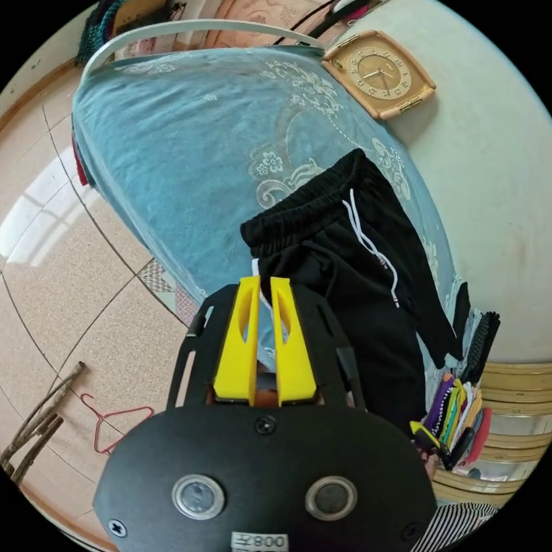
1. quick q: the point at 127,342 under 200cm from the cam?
yes
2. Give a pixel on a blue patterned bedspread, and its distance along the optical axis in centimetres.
190,143, 23.4cm
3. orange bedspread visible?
no
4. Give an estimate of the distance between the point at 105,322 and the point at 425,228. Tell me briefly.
~147.7cm
